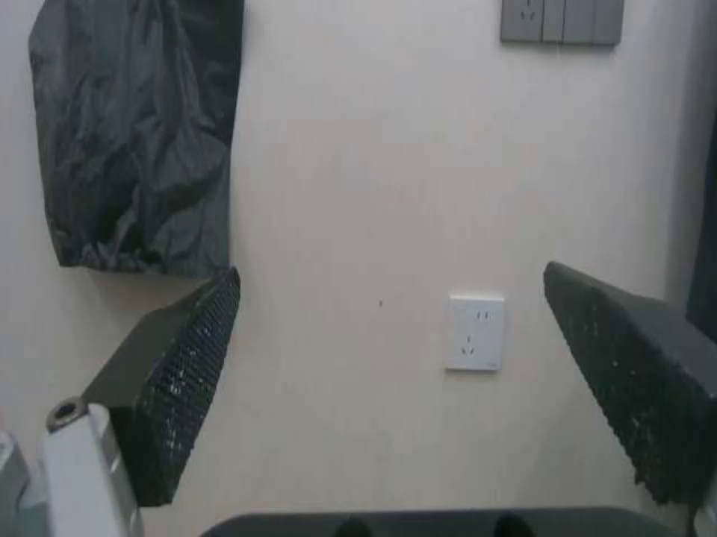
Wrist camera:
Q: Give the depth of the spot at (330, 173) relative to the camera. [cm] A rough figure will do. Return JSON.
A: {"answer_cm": 54}
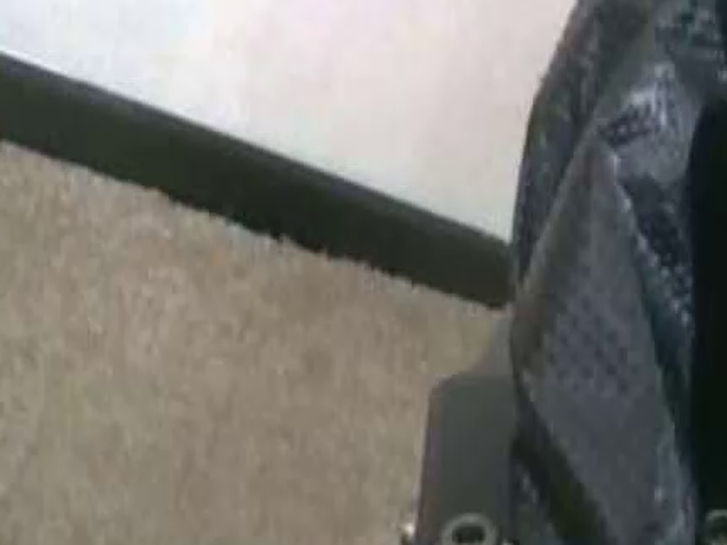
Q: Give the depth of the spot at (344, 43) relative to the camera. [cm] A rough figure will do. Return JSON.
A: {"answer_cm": 51}
